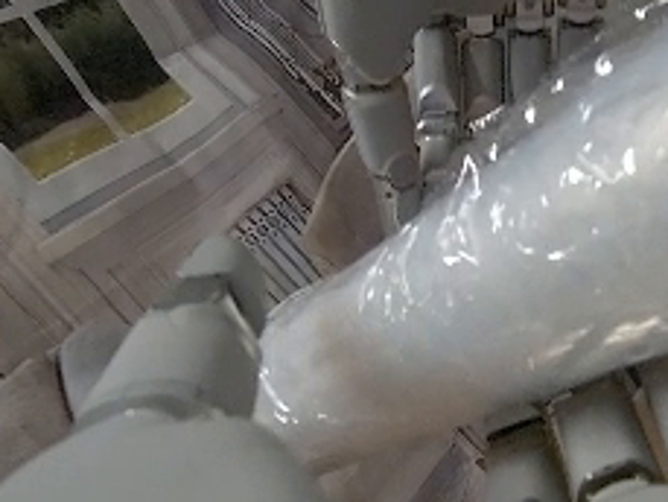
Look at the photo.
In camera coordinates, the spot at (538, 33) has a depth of 27.0 cm.
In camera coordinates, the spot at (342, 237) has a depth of 69.2 cm.
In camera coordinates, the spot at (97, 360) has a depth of 62.0 cm.
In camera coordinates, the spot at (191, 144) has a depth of 71.6 cm.
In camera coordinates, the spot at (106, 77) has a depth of 71.4 cm.
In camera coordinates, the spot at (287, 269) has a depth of 66.8 cm.
